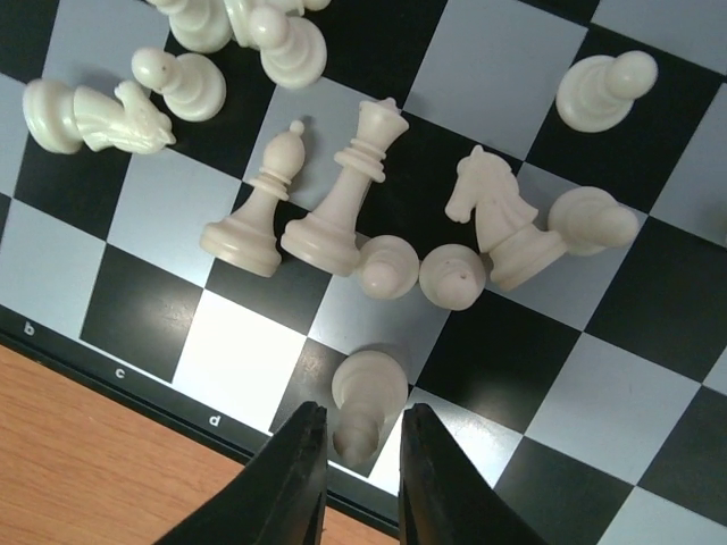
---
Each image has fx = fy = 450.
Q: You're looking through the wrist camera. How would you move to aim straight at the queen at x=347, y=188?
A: Left by 6 millimetres and up by 43 millimetres.
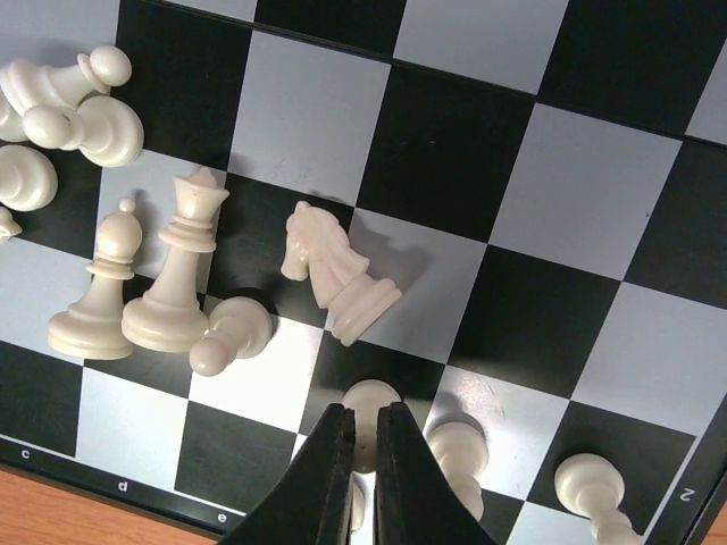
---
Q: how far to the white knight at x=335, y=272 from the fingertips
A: About 33 millimetres.
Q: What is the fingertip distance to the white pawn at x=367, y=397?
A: About 12 millimetres.
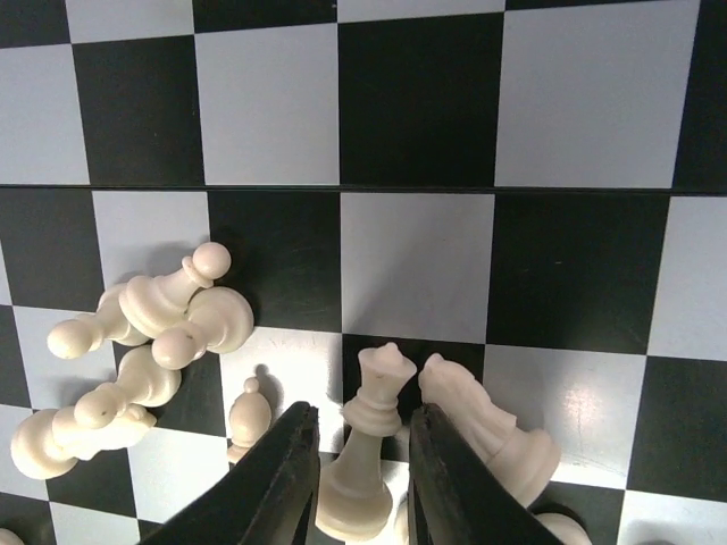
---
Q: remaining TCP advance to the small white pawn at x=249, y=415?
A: About 5 millimetres.
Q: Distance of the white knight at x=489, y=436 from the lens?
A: About 85 millimetres.
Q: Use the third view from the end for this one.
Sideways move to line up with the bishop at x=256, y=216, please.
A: Left by 27 millimetres.
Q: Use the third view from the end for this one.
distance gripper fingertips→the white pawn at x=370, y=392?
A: About 10 millimetres.
